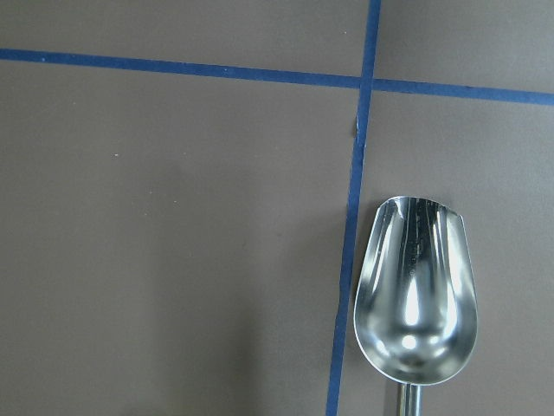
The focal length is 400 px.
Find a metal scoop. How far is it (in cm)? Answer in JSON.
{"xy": [416, 303], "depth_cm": 33.5}
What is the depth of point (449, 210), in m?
0.338
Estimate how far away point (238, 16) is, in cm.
34.9
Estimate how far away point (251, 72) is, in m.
0.350
